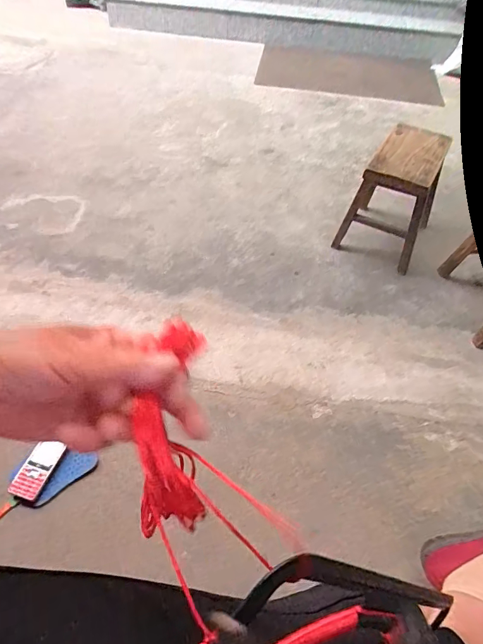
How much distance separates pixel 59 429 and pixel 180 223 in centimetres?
123.5

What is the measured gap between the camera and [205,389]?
0.904 m

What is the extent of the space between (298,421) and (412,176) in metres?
0.700

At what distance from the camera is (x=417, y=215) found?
1.093 metres

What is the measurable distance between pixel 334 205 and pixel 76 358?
1423 mm

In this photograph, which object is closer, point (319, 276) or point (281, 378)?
point (281, 378)

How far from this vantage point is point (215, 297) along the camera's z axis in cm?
115.6

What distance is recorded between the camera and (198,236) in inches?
51.87

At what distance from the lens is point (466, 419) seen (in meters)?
0.877

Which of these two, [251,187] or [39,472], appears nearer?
[39,472]

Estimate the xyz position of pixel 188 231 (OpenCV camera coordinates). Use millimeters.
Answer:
(-182, -310, 1340)

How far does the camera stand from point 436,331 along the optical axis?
107.7 cm

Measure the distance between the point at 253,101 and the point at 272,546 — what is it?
2045 mm

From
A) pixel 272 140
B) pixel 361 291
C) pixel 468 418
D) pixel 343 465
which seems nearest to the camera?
pixel 343 465

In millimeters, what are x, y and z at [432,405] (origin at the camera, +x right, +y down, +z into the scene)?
(439, 192, 899)

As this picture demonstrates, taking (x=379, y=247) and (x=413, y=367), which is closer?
(x=413, y=367)

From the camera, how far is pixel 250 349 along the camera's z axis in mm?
1005

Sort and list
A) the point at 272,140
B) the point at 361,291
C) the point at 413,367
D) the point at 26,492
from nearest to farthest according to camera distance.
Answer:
the point at 26,492
the point at 413,367
the point at 361,291
the point at 272,140

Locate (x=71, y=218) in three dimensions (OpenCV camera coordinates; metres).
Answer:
(-0.629, -0.382, 1.448)

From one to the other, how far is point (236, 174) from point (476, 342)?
105.9cm

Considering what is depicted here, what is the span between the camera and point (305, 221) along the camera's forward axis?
1.428 metres

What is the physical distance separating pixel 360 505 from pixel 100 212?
1.294 meters

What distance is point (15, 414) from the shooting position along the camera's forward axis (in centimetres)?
22.5
